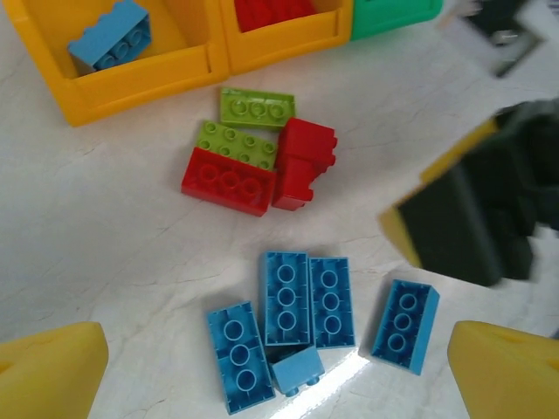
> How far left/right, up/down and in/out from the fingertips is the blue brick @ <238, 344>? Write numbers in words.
Two centimetres to the left, ten centimetres down and nine centimetres forward.
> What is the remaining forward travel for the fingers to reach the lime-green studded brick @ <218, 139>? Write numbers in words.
Twenty centimetres.
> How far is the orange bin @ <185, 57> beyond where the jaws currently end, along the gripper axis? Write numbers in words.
Twenty centimetres.
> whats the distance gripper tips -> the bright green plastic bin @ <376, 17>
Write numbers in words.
Thirty-two centimetres.
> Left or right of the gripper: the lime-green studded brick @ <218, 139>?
Left.
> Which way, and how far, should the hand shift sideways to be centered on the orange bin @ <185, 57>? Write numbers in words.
Six centimetres to the left.
